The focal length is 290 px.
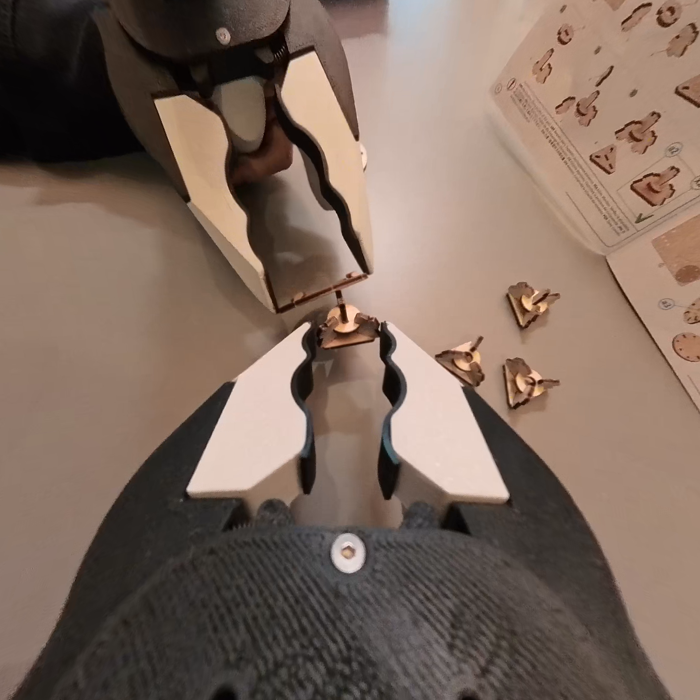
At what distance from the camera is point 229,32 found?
122mm

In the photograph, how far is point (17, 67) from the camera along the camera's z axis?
187mm

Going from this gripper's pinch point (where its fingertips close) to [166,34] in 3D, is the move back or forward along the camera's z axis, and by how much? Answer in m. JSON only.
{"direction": "back", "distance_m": 0.035}

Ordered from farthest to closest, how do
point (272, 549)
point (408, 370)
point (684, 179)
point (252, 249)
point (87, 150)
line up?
point (87, 150) > point (684, 179) > point (252, 249) > point (408, 370) > point (272, 549)

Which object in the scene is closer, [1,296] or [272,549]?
[272,549]

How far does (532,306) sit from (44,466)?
12.23 inches

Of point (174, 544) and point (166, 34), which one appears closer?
point (174, 544)

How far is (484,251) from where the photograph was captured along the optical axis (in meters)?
0.226

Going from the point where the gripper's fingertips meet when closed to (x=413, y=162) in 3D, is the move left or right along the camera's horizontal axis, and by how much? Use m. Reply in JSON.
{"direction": "right", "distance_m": 0.055}

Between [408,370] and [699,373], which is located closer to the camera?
[408,370]

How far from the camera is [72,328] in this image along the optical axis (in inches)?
7.48

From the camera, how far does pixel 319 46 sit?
134 mm

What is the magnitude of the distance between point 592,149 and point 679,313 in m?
0.131

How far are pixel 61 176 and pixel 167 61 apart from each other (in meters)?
0.185

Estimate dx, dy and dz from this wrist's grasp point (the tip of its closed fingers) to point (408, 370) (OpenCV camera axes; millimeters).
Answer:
(20, 21, -53)

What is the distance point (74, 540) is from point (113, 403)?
0.233ft

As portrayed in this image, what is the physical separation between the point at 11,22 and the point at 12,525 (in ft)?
0.958

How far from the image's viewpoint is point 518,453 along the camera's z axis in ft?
0.235

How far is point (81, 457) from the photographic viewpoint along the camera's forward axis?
166 millimetres

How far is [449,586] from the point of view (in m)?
0.046

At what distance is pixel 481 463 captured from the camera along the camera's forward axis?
6.9cm

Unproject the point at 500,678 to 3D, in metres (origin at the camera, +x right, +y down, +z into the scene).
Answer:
(0.020, 0.043, 0.038)

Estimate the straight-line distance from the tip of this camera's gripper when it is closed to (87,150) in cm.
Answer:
25.8

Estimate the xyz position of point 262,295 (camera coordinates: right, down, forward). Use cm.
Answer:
(-4.5, -2.8, 15.2)

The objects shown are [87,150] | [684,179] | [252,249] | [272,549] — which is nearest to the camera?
[272,549]

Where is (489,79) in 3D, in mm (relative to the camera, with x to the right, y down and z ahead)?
(139, -270, 293)

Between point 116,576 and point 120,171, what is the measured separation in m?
0.294
